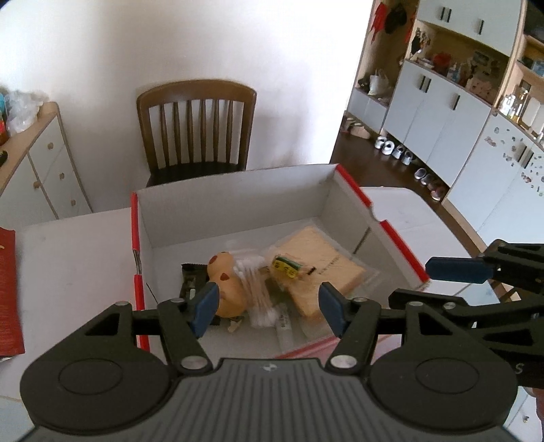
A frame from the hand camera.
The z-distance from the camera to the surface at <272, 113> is 103.4 centimeters.
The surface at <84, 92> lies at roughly 65.6 centimeters from the camera.
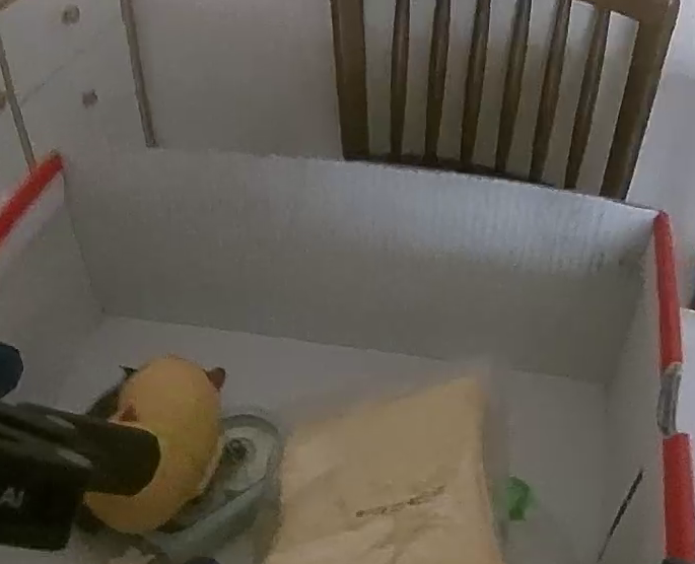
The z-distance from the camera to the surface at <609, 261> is 30.2 centimeters.
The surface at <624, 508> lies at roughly 25.0 centimeters from the camera.
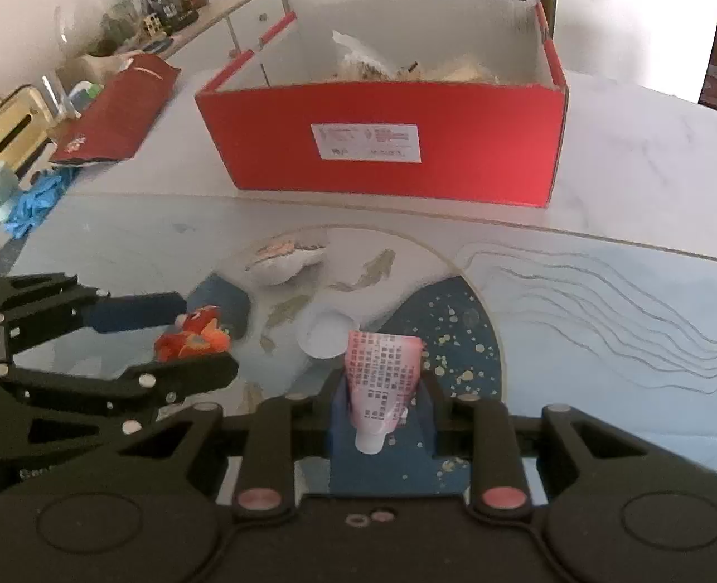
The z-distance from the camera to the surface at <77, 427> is 11.0 centimeters.
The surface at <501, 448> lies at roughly 7.2 centimeters from the camera.
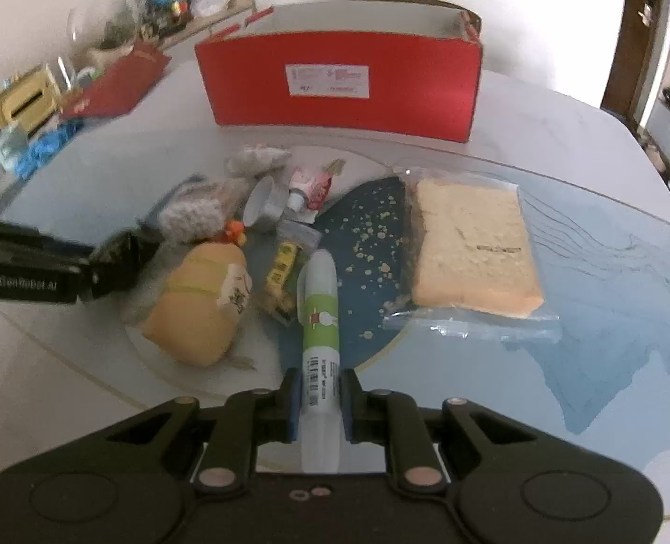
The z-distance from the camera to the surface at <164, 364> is 19.0 centimeters.
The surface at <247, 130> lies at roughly 35.4 centimeters from the camera.
